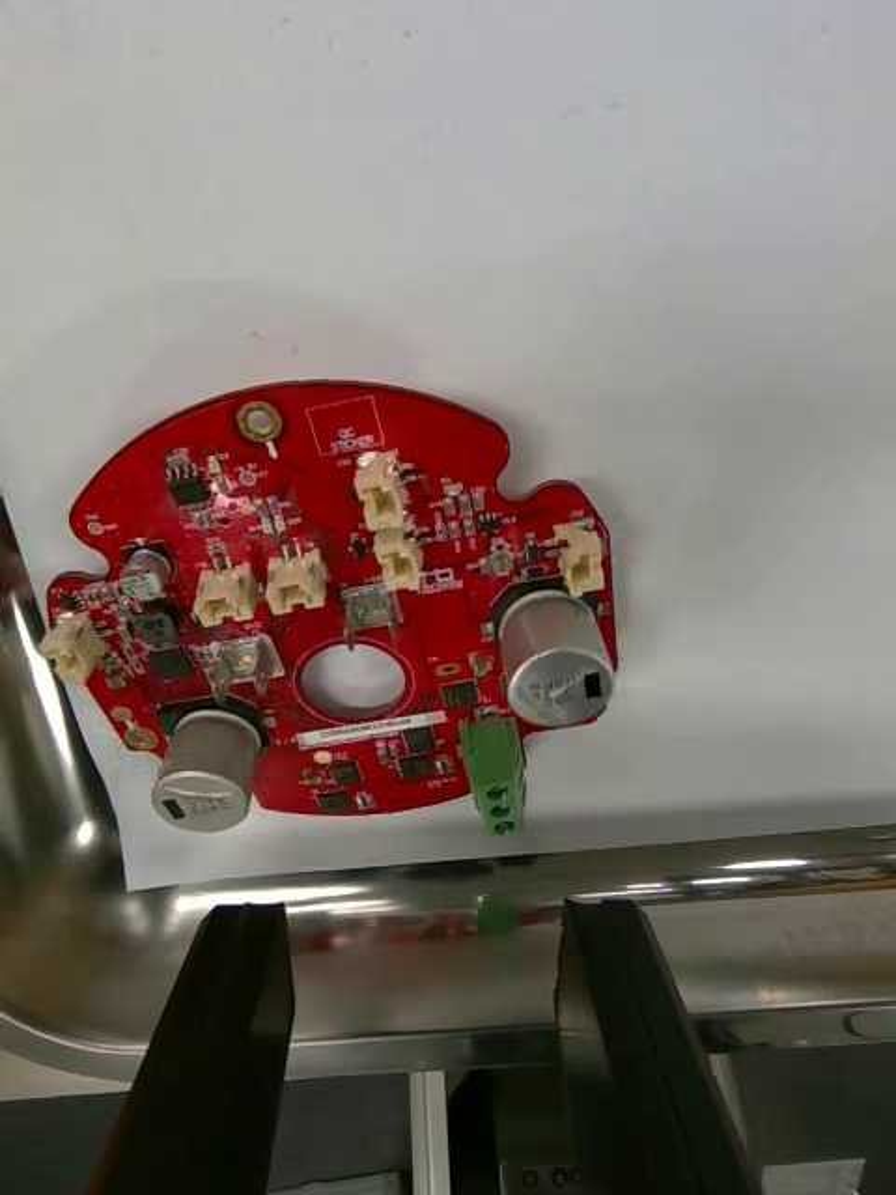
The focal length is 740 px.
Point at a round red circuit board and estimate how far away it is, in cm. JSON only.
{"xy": [335, 626], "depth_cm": 12.1}
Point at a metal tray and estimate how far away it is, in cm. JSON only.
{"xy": [618, 878], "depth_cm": 15.3}
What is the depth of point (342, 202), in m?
0.103
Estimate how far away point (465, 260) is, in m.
0.106
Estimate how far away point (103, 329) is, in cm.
10.8
